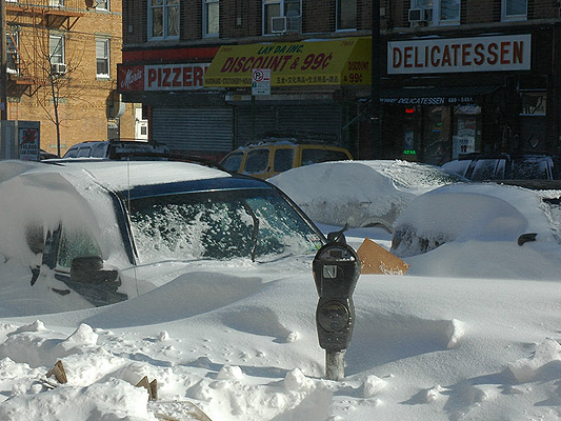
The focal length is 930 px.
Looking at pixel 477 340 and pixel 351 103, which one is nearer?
pixel 477 340

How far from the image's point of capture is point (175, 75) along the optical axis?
31408 mm

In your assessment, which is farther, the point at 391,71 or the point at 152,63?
the point at 152,63

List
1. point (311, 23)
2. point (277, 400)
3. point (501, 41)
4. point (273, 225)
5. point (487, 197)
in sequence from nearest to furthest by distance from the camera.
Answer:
point (277, 400) < point (273, 225) < point (487, 197) < point (501, 41) < point (311, 23)

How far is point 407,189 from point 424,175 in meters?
0.72

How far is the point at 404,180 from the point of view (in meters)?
14.7

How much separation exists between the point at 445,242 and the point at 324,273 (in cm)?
435

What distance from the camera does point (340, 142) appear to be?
27.5 m

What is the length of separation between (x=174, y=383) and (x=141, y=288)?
1899 millimetres

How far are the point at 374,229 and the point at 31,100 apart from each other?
34.5 meters

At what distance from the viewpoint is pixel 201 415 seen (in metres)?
3.98

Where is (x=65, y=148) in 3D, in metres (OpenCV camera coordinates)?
(-10.74, -3.08, 46.92)

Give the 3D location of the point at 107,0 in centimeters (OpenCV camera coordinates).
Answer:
(-866, -1053, 4702)

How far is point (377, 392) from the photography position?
4.28 metres

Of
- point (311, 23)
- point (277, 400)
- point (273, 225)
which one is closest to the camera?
point (277, 400)

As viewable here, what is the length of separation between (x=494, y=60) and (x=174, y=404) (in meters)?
21.3

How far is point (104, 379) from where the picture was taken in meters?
4.29

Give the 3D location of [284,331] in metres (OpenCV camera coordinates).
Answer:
(0.02, 0.66, 5.09)

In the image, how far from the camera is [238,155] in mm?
19576

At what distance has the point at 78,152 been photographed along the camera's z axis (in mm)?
24821

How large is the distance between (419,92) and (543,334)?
20726 millimetres

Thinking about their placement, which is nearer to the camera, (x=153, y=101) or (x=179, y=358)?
(x=179, y=358)

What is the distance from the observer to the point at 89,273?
6079 mm
